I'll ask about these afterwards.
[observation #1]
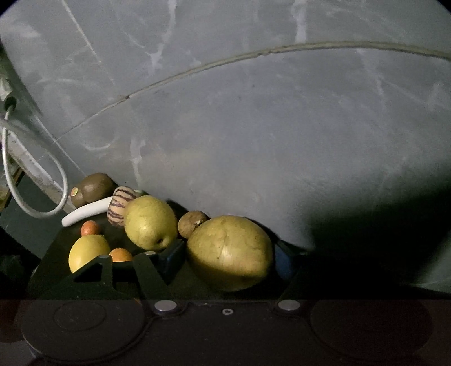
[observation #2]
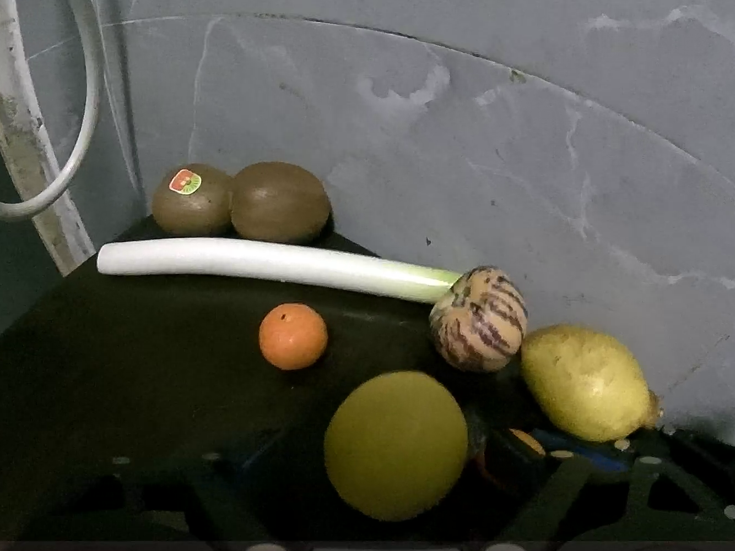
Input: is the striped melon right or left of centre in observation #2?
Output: right
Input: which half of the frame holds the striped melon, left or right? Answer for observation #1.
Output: left
